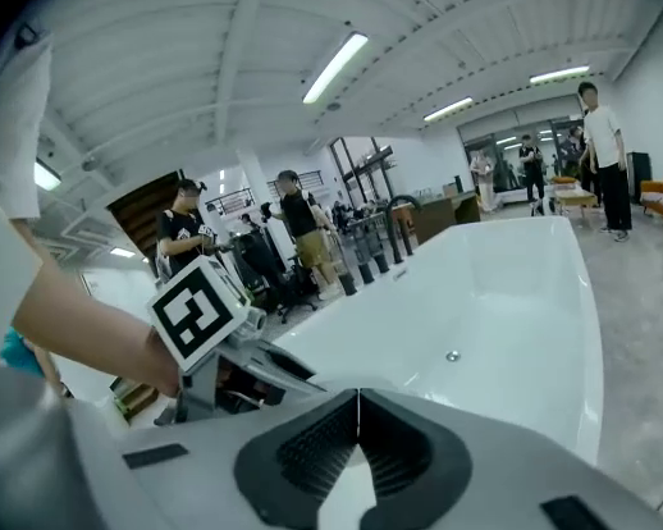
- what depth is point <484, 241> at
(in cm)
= 94.0
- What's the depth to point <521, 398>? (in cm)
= 34.7
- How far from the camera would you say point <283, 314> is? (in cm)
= 237.3
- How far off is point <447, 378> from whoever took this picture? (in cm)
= 59.2
